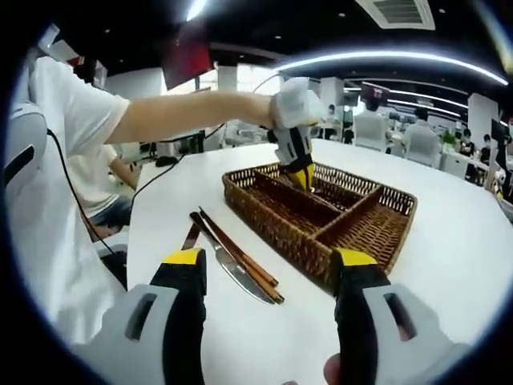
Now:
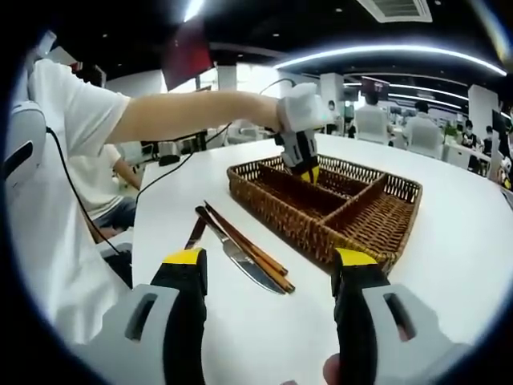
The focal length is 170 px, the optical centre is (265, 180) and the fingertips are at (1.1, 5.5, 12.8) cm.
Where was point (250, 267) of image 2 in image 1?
[241, 276]
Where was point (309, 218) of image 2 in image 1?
[300, 232]
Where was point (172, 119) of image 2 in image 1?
[170, 120]
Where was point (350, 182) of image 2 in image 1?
[345, 193]
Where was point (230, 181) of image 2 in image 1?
[225, 188]
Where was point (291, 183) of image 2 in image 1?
[285, 192]
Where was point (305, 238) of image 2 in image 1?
[297, 250]
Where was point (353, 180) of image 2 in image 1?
[348, 191]
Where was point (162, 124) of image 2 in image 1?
[160, 125]
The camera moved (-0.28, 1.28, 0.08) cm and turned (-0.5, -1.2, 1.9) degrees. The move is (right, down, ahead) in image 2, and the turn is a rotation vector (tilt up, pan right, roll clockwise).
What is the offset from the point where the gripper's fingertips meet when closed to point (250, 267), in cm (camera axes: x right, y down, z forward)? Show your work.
In image 1: (241, 276)
Lens distortion: too large to triangulate
Depth by eye ≈ 17.9 cm
Right of the camera ≈ -1.8 cm
Down from the camera ≈ 10.1 cm
Offset = (right, down, depth) - fingertips = (-1.8, 10.1, 17.9) - (1.1, 5.5, 12.8) = (-2.9, 4.6, 5.1) cm
Between the fingers? no
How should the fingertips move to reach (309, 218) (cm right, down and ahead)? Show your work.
In image 1: (300, 232)
Lens distortion: too large to triangulate
Depth by eye ≈ 18.0 cm
Right of the camera ≈ 4.8 cm
Down from the camera ≈ 4.1 cm
Offset = (right, down, depth) - fingertips = (4.8, 4.1, 18.0) - (1.1, 5.5, 12.8) = (3.7, -1.4, 5.2) cm
Between the fingers? no
